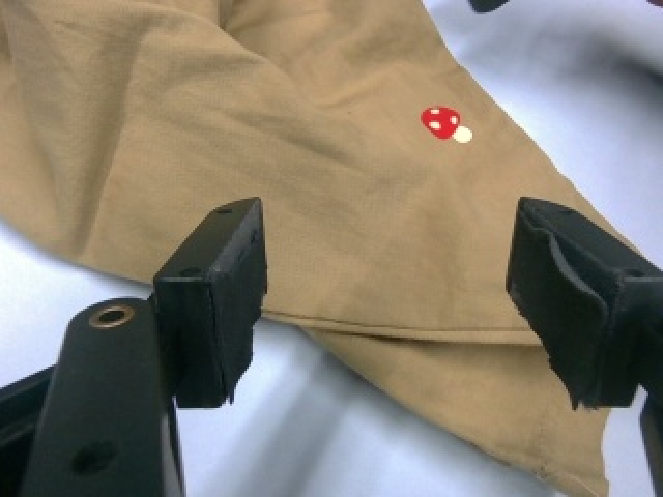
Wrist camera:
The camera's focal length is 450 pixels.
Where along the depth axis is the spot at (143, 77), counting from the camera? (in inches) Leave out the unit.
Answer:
6.3
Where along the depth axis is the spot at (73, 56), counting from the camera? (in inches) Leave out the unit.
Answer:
6.0
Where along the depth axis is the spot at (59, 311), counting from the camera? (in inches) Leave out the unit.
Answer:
5.6
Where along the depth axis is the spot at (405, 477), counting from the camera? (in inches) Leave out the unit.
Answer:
5.4
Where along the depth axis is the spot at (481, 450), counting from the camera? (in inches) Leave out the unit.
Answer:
5.7
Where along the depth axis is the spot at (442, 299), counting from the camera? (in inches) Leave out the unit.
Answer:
6.5
